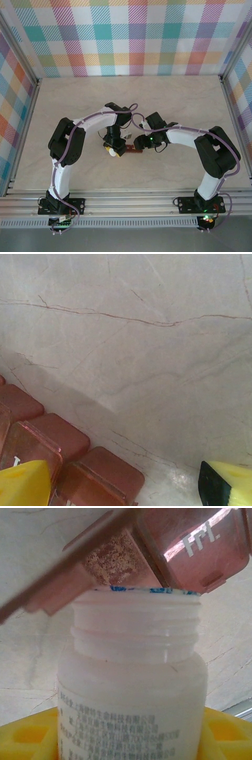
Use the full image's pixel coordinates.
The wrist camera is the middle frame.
Taken left-right from the claw, the red-brown containers near column 43, row 445 is located 0.03 m to the left.
The red-brown containers near column 43, row 445 is at a depth of 0.10 m.
